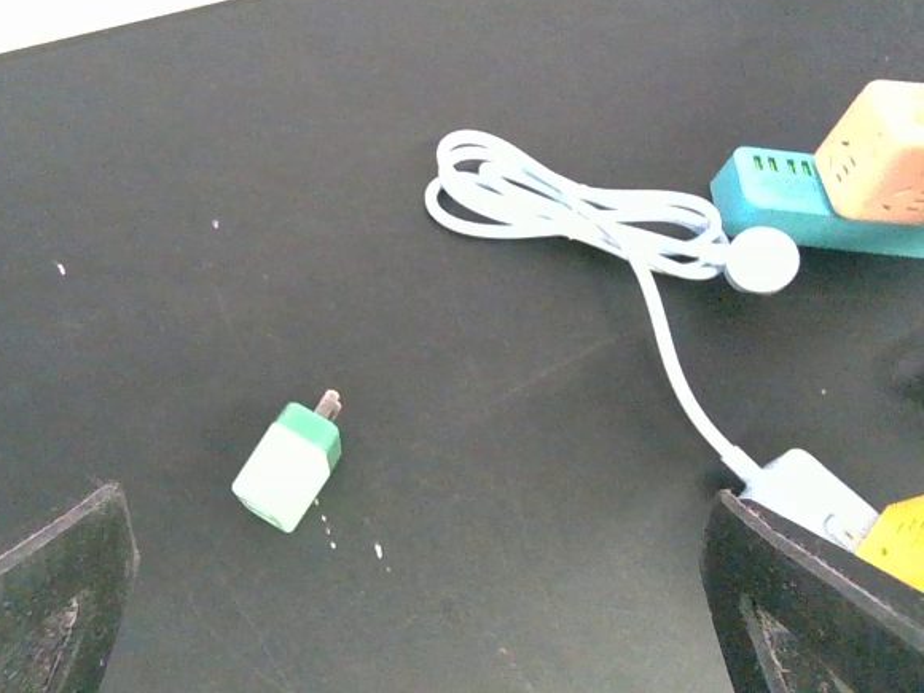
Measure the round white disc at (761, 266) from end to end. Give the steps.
Real size ≈ 3.9 cm
Edges: (757, 293), (768, 227)
Apparent size = √((768 - 757)² + (293 - 227)²) = 67 px
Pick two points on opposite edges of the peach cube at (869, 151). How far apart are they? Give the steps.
Real size ≈ 7.6 cm
Edges: (869, 83), (869, 220)
Apparent size = 220 - 83 = 137 px
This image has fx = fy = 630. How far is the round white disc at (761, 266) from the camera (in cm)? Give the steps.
Depth = focal length × real size / apparent size = 630 × 3.9 / 67 = 36.7 cm
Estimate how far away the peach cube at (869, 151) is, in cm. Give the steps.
Depth = focal length × real size / apparent size = 630 × 7.6 / 137 = 34.9 cm
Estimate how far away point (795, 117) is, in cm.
45.6
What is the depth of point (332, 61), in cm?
44.2
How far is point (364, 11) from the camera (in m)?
0.473
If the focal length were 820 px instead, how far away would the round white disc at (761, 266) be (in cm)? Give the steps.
Depth = focal length × real size / apparent size = 820 × 3.9 / 67 = 47.7 cm
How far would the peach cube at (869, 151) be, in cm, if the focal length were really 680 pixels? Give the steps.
Depth = focal length × real size / apparent size = 680 × 7.6 / 137 = 37.7 cm
